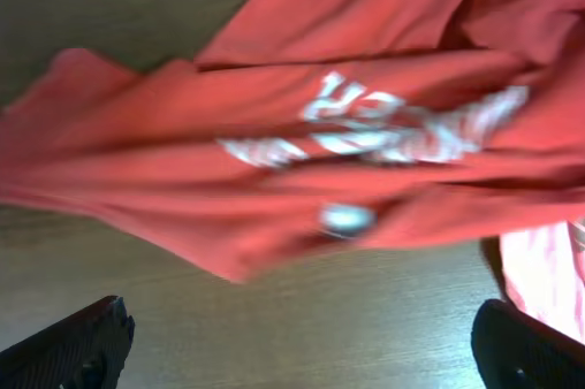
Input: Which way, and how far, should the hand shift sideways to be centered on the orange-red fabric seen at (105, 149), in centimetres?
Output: 18.6 centimetres left.
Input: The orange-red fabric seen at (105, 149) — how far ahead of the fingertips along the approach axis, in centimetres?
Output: Approx. 25.8 centimetres.
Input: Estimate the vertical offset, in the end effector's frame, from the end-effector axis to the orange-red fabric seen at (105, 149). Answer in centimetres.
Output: 4.7 centimetres down.
